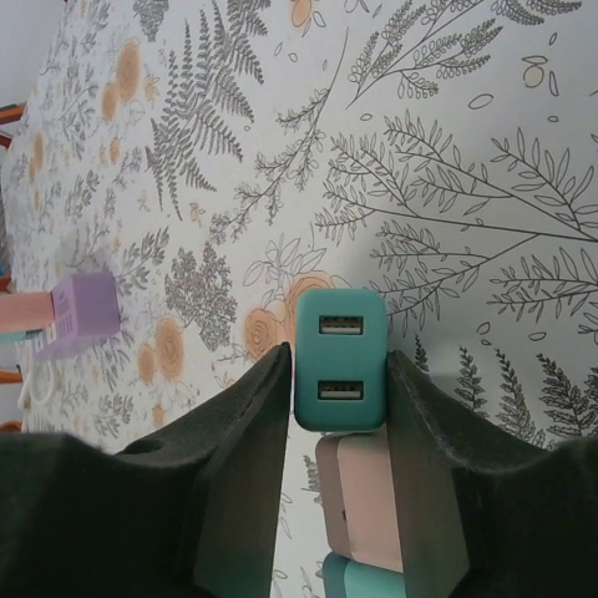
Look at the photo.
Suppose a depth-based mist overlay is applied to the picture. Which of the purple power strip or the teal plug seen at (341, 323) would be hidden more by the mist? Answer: The purple power strip.
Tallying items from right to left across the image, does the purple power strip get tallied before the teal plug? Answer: No.
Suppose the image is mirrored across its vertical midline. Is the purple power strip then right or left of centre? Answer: Right.
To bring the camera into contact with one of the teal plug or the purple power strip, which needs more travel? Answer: The purple power strip.
